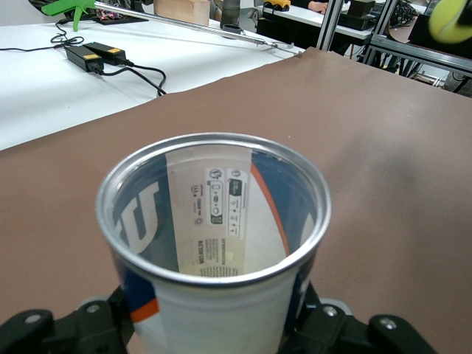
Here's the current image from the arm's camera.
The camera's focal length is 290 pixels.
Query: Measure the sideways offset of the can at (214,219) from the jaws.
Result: Measured left/right from the fingertips, the can at (214,219) sits 0.4 centimetres left.
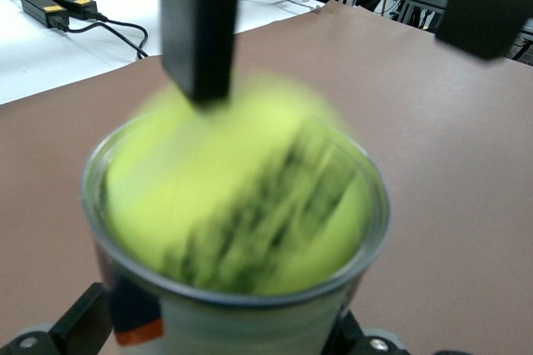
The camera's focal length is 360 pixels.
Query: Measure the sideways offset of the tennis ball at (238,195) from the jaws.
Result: Measured left/right from the fingertips, the tennis ball at (238,195) sits 1.1 centimetres right.
